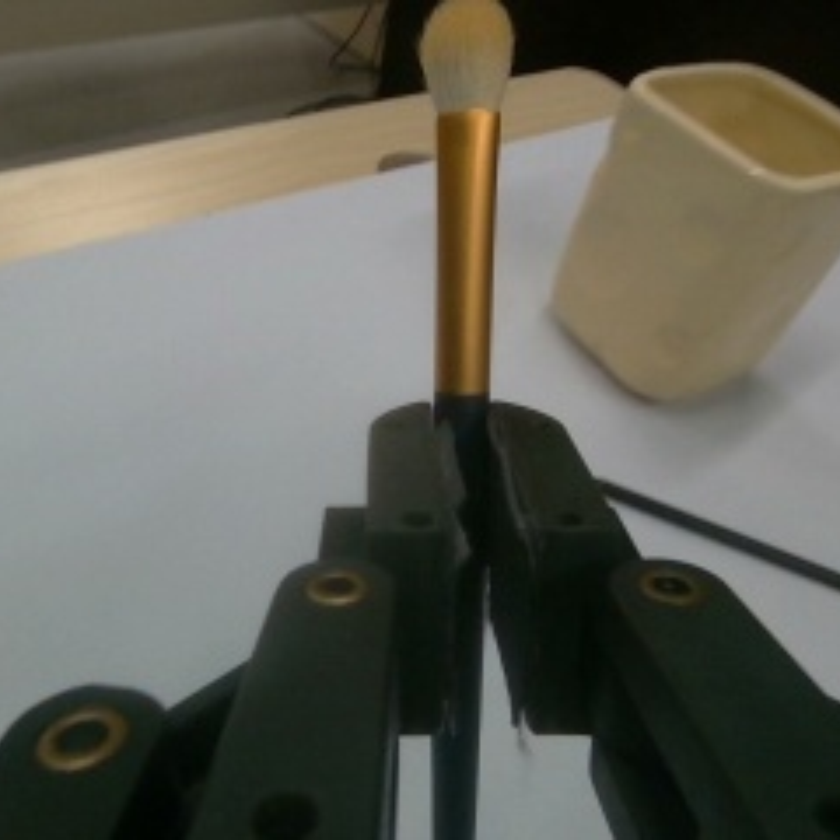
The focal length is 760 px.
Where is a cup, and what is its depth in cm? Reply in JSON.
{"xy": [740, 183], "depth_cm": 24.9}
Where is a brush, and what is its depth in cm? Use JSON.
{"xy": [463, 365], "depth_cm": 8.5}
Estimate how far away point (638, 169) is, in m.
0.277
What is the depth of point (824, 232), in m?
0.268
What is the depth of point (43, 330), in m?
0.294
